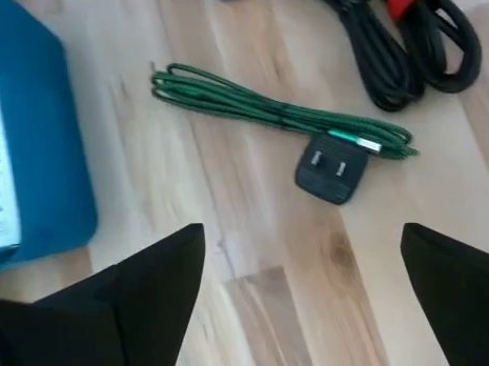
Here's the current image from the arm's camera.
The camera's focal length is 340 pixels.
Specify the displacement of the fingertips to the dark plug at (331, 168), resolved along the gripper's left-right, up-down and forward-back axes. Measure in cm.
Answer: Right 1.8 cm / up 0.1 cm / forward 6.9 cm
